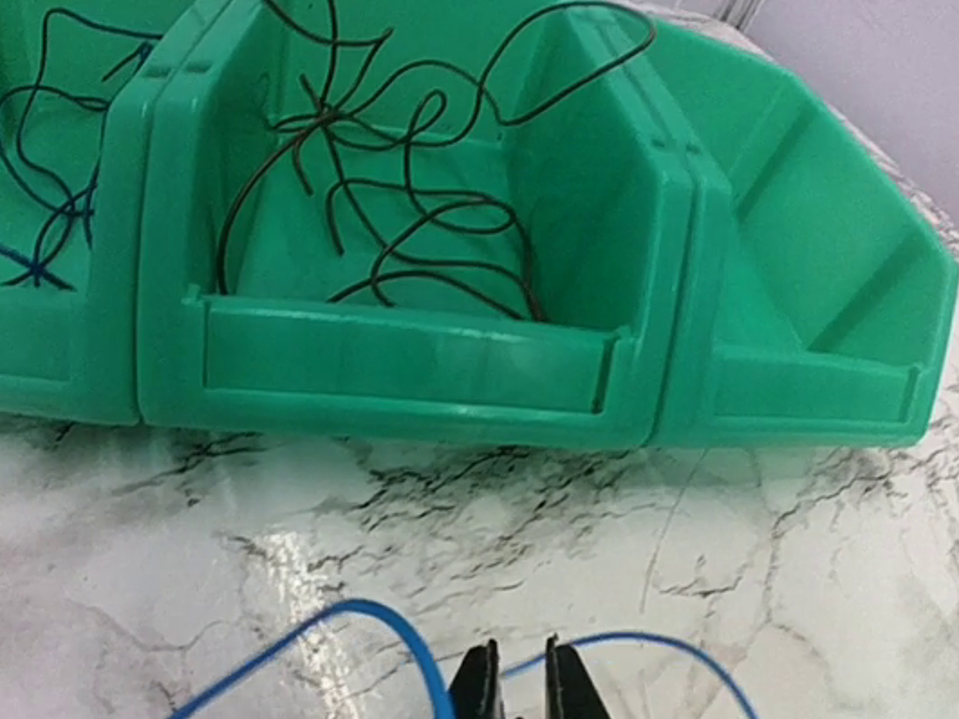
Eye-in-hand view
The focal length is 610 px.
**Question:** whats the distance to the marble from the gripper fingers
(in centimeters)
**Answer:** approximately 15.5 cm

